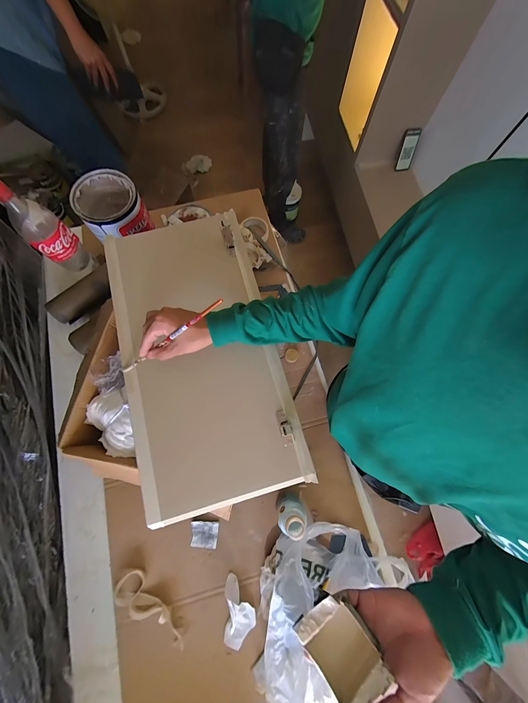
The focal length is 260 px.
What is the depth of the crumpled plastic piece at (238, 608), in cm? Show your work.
Endpoints: (235, 574), (233, 650)
Physical size: about 16.9 cm
Size in the image = sqrt((235 - 233)^2 + (650 - 574)^2) = 76 px
Depth = focal length * physical size / size in the image = 260 * 16.9 / 76 = 57.8 cm
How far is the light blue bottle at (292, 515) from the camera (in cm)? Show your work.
Endpoints: (289, 489), (294, 540)
Physical size: about 11.6 cm
Size in the image = sqrt((294 - 289)^2 + (540 - 489)^2) = 51 px
Depth = focal length * physical size / size in the image = 260 * 11.6 / 51 = 59.1 cm
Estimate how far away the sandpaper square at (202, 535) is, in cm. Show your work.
Endpoints: (204, 520), (205, 549)
Physical size: about 7.0 cm
Size in the image = sqrt((205 - 204)^2 + (549 - 520)^2) = 29 px
Depth = focal length * physical size / size in the image = 260 * 7.0 / 29 = 62.8 cm
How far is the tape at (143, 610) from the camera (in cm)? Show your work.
Endpoints: (126, 571), (182, 650)
Physical size: about 21.2 cm
Size in the image = sqrt((182 - 126)^2 + (650 - 571)^2) = 97 px
Depth = focal length * physical size / size in the image = 260 * 21.2 / 97 = 56.8 cm
